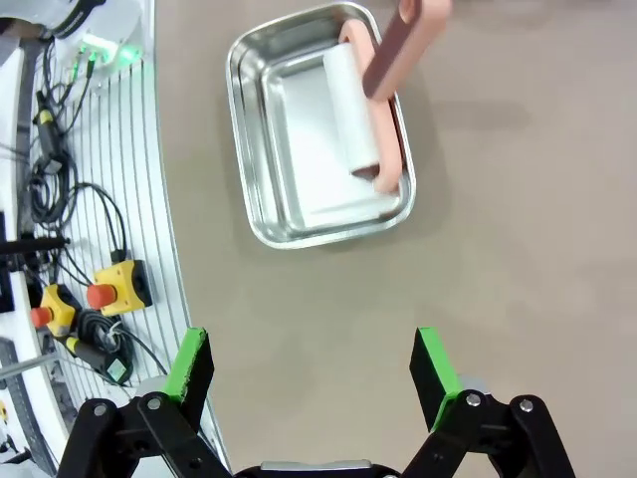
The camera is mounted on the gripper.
From the lens, the surface at (180,213) is about thirty-five centimetres away.
The surface at (139,63) has a depth from the camera of fifty-four centimetres.
The distance from the camera to the surface at (46,405) comes out to sixty-four centimetres.
In the real scene, the surface at (112,89) and the surface at (180,213) are separated by forty-two centimetres, point to point.
The surface at (560,372) and the surface at (112,89) differ in depth, and the closer of them is the surface at (560,372).
The range from the camera to the surface at (369,380) is thirty-one centimetres.
distance from the surface at (369,380) to the surface at (624,346) is roughly twenty-five centimetres
The Euclidean distance from the surface at (139,63) to the surface at (46,405) measures eighty centimetres.
